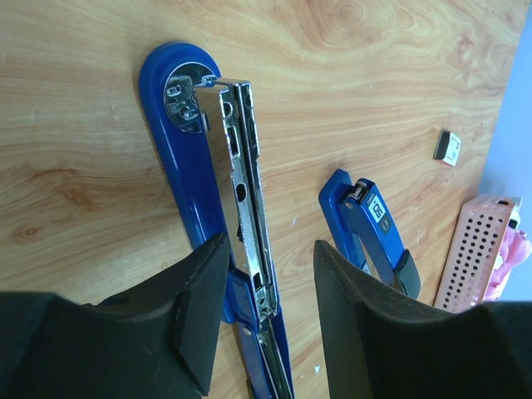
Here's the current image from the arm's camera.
If the jaws kept going straight ahead, would they pass within 50 mm of the blue stapler located at (x=357, y=214)?
Options: No | Yes
Answer: No
What's the along-axis gap between the gripper tips and the blue stapler located at (x=357, y=214)?
Options: 65 mm | 97 mm
Answer: 65 mm
